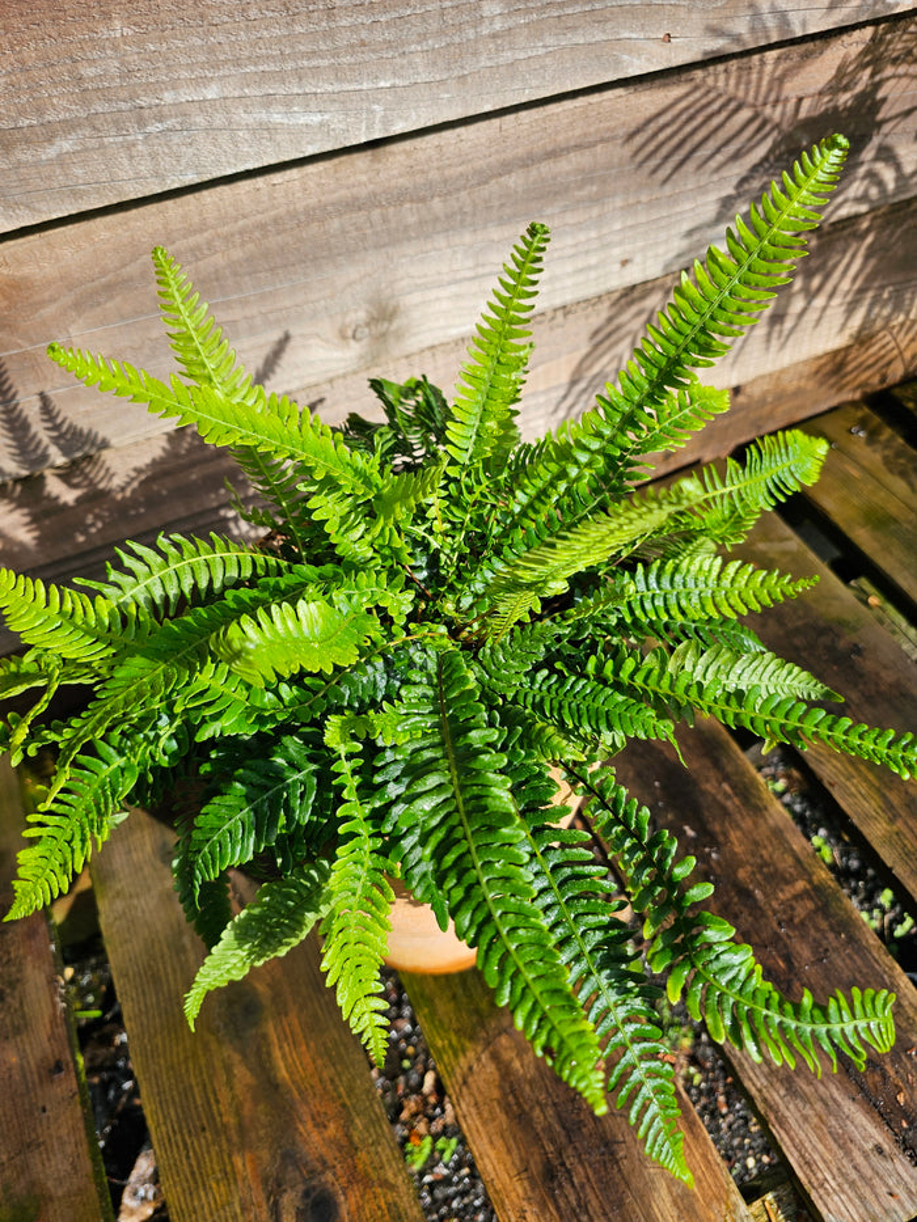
narrower than 0.08 m, the green fern frond at (484,855)? Yes or no? -> Yes
I'd like to know which is nearer the camera: the terracotta pot or the green fern frond at (484,855). -> green fern frond
What's the straight distance from the green fern frond at (484,855) over to the terracotta pot at (427,933) (meters)? -> 0.199
